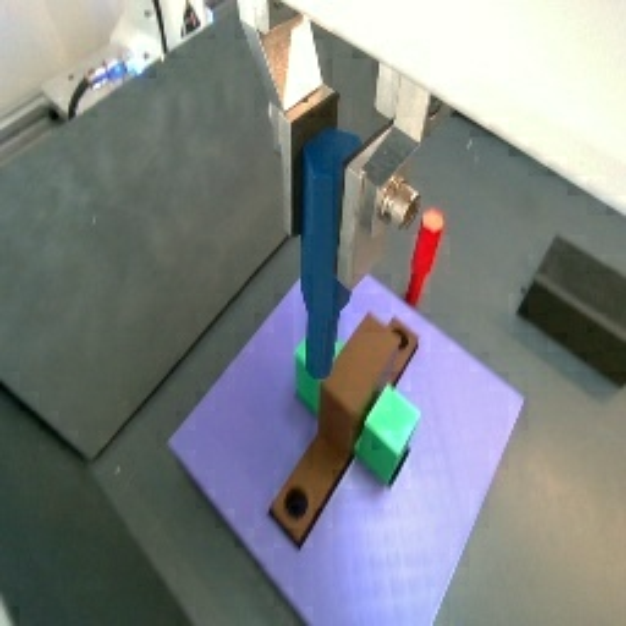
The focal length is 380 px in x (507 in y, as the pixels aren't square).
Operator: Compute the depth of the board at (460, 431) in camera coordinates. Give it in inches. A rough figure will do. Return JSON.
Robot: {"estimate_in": 13}
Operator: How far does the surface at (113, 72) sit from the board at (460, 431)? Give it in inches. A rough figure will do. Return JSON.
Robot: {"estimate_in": 25}
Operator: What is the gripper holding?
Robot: A blue peg
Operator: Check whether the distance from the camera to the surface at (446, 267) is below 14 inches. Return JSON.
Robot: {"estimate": false}
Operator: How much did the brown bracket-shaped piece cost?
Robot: Can't tell from the photo
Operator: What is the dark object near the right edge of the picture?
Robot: A black rectangular block
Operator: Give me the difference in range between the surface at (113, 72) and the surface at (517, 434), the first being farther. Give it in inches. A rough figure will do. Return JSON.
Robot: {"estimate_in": 9}
